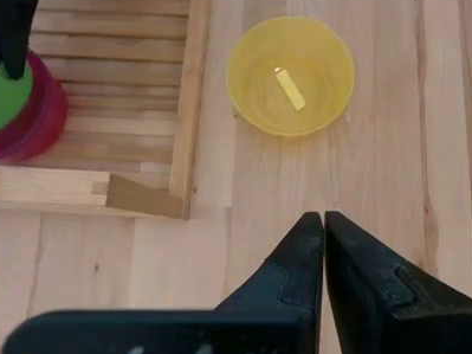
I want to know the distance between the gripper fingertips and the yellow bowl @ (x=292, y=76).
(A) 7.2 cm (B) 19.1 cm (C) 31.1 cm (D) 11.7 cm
(C)
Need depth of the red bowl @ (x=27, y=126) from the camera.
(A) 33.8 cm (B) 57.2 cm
(A)
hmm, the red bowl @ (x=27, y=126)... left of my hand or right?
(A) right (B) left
(B)
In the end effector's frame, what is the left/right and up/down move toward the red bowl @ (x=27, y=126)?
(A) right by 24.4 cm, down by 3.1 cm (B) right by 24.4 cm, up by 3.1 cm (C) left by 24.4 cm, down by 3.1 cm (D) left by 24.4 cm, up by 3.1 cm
(C)
